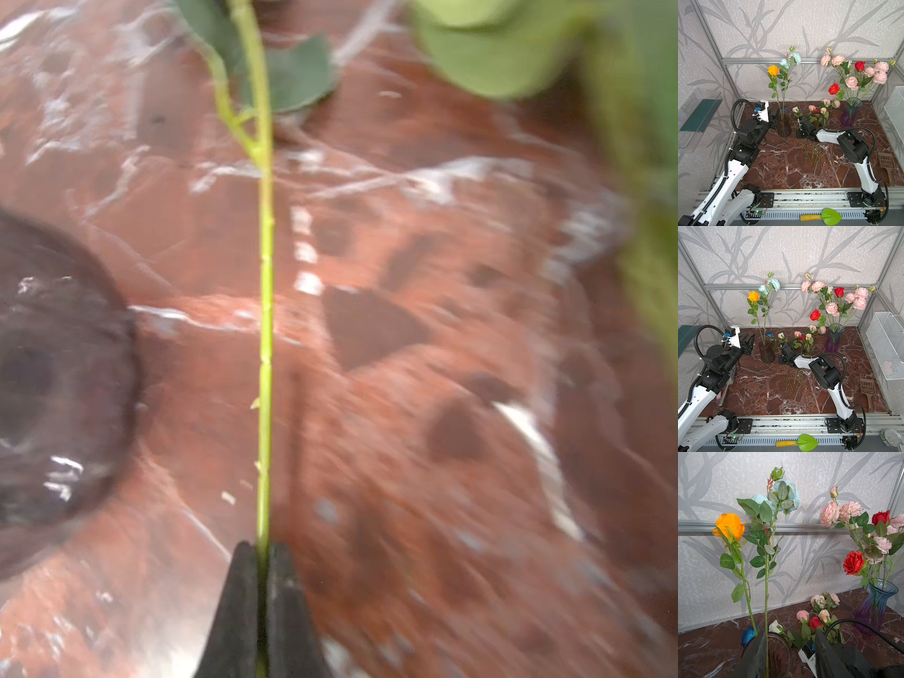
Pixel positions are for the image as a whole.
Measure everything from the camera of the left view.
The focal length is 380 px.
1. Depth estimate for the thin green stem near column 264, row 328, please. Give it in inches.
4.4 in
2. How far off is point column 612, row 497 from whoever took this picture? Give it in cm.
9.6 cm
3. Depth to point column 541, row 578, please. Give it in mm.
93 mm
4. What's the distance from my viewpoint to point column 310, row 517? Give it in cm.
9.9 cm
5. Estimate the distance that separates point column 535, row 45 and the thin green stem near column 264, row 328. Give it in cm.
9.0 cm
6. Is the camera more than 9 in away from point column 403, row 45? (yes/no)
no
